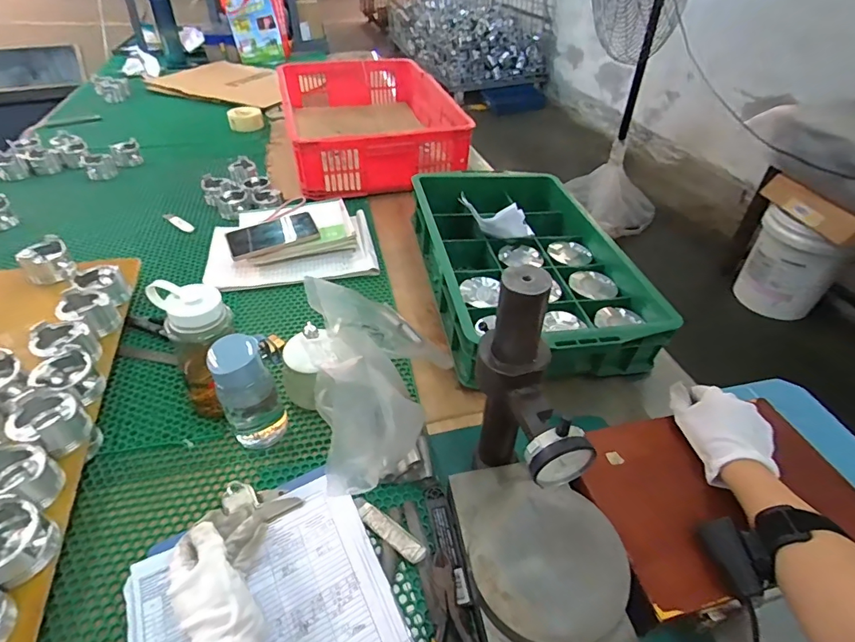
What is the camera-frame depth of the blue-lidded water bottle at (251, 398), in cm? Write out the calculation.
Edges: (224, 336), (269, 447)
Real size across the line of sight ≈ 14.7 cm
Apparent size = √((269 − 224)² + (447 − 336)²) = 120 px
Focal length ≈ 450 px
Depth = focal length × real size ÷ apparent size = 450 × 14.7 ÷ 120 = 55.1 cm
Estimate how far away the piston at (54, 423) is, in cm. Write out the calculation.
Edges: (14, 404), (90, 436)
Real size across the line of sight ≈ 9.3 cm
Apparent size = √((90 − 14)² + (436 − 404)²) = 82 px
Depth = focal length × real size ÷ apparent size = 450 × 9.3 ÷ 82 = 51.0 cm
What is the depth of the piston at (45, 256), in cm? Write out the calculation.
Edges: (25, 274), (68, 249)
Real size across the line of sight ≈ 8.1 cm
Apparent size = √((68 − 25)² + (274 − 249)²) = 50 px
Depth = focal length × real size ÷ apparent size = 450 × 8.1 ÷ 50 = 72.9 cm
